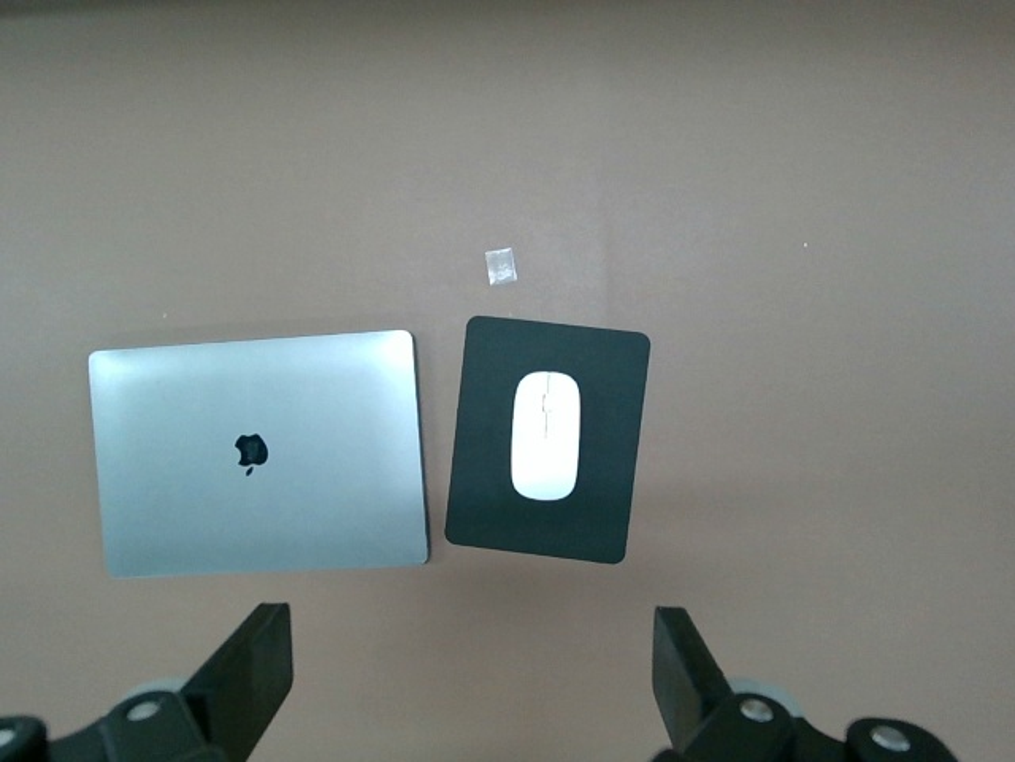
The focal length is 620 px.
Prompt: Is the white mouse at (547, 400)'s width under 11 centimeters?
Response: yes

Prompt: Longest side of the white mouse at (547, 400) — how long?
Response: 11.1 centimeters

Prompt: Please estimate how far the white mouse at (547, 400) lies from the small pale scrap at (501, 273).
Response: 12.0 centimeters

